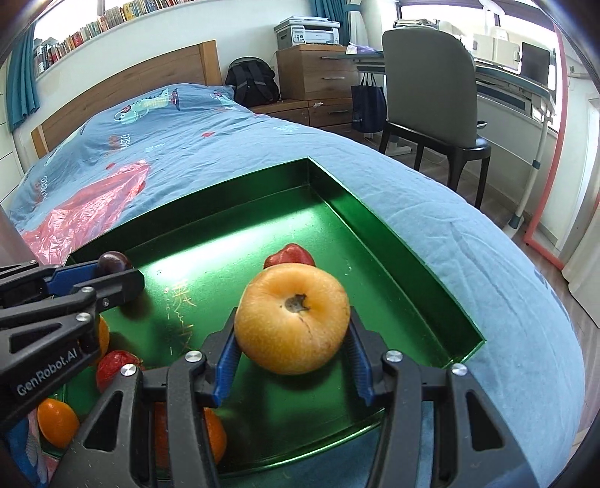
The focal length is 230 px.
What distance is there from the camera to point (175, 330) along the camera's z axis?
0.136 m

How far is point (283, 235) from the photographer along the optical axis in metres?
0.191

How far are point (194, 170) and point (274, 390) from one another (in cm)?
33.4

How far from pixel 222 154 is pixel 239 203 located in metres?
0.201

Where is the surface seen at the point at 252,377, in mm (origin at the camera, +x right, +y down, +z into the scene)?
(-22, 69, 112)

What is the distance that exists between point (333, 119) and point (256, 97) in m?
0.568

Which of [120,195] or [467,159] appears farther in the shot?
[467,159]

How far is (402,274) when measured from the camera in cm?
13.5

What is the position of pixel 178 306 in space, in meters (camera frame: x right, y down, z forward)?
(-0.083, 0.040, 0.150)

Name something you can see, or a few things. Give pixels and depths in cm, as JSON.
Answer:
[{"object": "chair", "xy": [428, 94], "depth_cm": 58.4}, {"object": "large yellow pear", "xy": [293, 319], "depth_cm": 8.6}]

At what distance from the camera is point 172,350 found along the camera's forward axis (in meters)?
0.125

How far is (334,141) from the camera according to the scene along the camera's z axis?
1.164 feet

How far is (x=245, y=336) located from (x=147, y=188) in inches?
13.62

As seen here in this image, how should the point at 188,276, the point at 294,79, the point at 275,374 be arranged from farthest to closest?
the point at 294,79, the point at 188,276, the point at 275,374

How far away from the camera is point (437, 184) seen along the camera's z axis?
9.87 inches

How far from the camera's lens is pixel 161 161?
1.380ft

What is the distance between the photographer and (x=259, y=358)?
0.086 meters

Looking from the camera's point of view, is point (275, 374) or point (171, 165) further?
point (171, 165)
